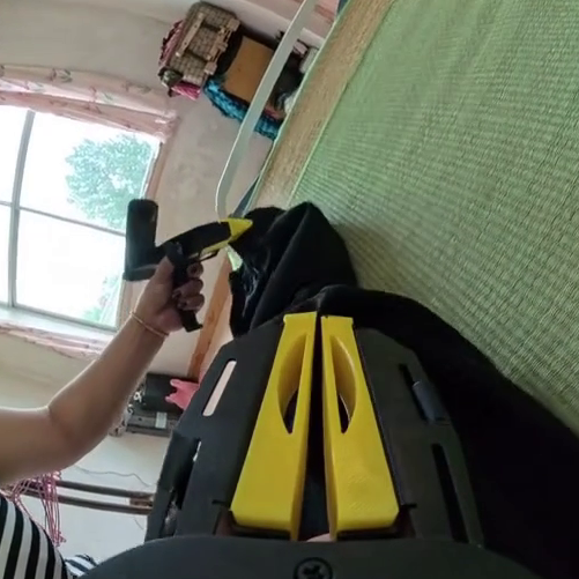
| the spot at pixel <199, 217> depth | 10 feet |
| the spot at pixel <373, 414>/the spot at pixel <74, 110> farther from lens | the spot at pixel <74, 110> |
| the spot at pixel <143, 112> distance from lens | 8 feet |
| depth at the spot at pixel <109, 94> | 7 feet |
| proximity winner the spot at pixel <143, 571> vs the spot at pixel <543, 390> | the spot at pixel <143, 571> |
| direct distance the spot at pixel <199, 217>–the spot at pixel <143, 112> | 4 feet |
